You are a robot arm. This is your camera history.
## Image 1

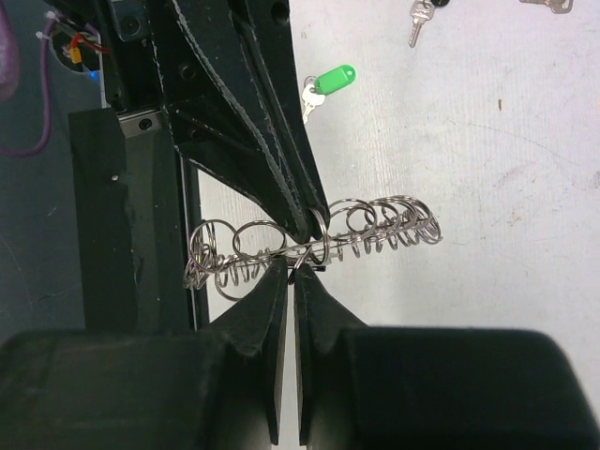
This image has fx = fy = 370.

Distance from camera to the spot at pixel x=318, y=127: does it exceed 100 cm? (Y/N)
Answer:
N
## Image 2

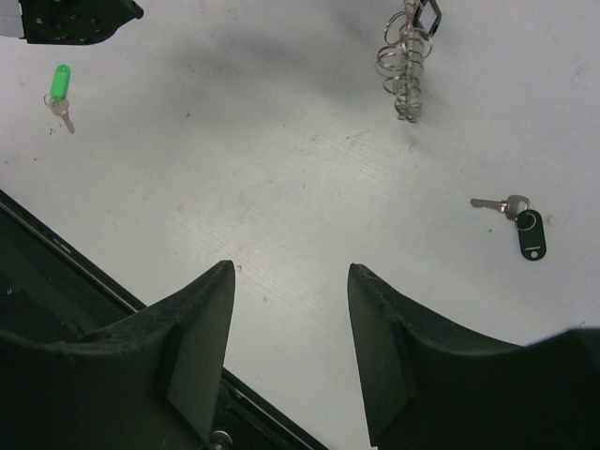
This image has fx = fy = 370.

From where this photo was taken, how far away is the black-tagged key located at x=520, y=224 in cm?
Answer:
34.8 cm
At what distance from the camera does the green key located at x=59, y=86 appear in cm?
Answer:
47.3 cm
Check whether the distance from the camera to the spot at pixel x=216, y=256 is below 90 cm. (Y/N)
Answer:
Y
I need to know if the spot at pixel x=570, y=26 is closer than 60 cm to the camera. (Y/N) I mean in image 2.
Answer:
Y
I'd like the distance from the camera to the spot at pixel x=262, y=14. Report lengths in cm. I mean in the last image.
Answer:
41.6 cm
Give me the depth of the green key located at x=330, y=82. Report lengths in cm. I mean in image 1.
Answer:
41.5 cm
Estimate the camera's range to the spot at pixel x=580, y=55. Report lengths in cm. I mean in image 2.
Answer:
34.2 cm
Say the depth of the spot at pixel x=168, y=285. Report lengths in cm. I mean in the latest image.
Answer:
43.9 cm
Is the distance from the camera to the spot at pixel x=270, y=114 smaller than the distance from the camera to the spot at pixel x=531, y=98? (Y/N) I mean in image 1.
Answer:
Y
